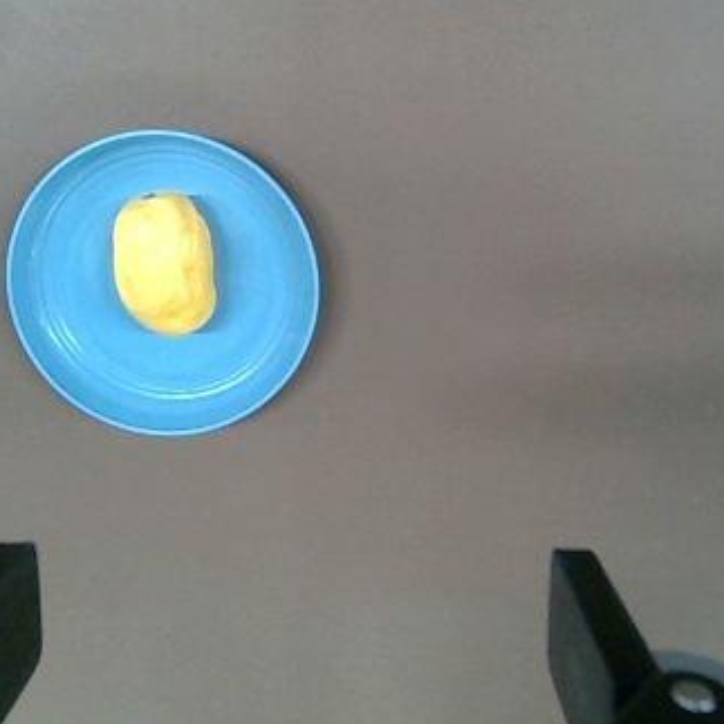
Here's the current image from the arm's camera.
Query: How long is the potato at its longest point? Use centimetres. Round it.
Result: It's about 9 centimetres long.
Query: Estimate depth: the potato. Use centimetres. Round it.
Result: About 51 centimetres from the camera.
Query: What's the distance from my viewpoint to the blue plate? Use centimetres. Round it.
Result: I'd say 58 centimetres.
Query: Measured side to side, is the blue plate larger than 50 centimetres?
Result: no
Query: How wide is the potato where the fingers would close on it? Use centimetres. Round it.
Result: Something like 6 centimetres.
